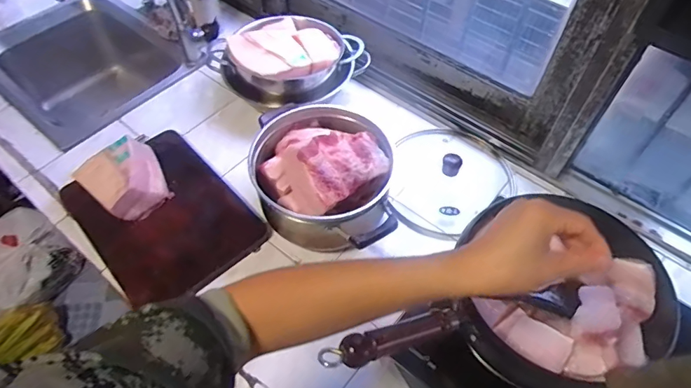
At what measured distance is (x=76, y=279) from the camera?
4.860ft

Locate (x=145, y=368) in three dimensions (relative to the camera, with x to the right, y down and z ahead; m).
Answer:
(-0.132, 0.115, 0.302)

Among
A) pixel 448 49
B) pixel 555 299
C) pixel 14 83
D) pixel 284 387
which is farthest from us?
pixel 14 83

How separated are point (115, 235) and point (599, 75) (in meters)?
0.858

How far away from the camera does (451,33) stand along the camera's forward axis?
97.3 cm

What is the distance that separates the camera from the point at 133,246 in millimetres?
834

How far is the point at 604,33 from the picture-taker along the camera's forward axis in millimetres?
704

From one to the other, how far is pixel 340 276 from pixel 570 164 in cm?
67.7

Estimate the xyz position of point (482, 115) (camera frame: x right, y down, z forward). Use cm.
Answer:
(29.4, -16.8, 98.0)

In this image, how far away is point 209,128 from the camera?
3.271ft

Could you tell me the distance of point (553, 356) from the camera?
0.567 metres

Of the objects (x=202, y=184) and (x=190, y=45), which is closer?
(x=202, y=184)

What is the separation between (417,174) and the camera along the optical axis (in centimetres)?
90.8

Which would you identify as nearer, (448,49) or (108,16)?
(448,49)

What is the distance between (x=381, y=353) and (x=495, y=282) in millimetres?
170

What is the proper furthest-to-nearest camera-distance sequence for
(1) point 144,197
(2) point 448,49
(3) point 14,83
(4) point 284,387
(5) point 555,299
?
(3) point 14,83, (2) point 448,49, (1) point 144,197, (4) point 284,387, (5) point 555,299

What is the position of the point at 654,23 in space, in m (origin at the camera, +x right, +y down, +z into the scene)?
(0.402, -0.222, 0.594)

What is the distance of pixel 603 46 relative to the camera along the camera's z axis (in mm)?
696

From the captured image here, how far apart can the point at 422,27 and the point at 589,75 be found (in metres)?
0.403

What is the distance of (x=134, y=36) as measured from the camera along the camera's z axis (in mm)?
1342

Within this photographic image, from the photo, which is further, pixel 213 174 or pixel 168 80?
pixel 168 80

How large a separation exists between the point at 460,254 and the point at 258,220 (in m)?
0.521

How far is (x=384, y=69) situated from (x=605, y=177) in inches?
19.70
